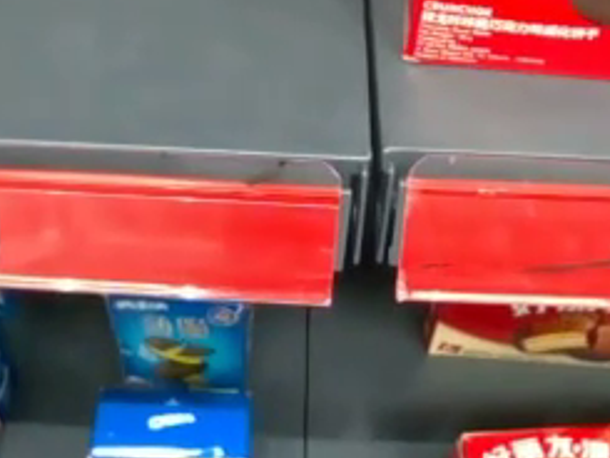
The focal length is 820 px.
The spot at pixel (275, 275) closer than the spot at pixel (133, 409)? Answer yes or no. Yes
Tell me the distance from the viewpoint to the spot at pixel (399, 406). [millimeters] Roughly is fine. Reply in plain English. In this image, the depth of the spot at pixel (399, 406) is roughly 661 mm.
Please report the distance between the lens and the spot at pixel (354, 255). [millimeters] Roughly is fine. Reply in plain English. From where the picture was taken, the spot at pixel (354, 255) is about 267 mm away.
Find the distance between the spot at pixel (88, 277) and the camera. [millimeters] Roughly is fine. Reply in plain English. Looking through the camera, the spot at pixel (88, 277) is about 260 mm away.
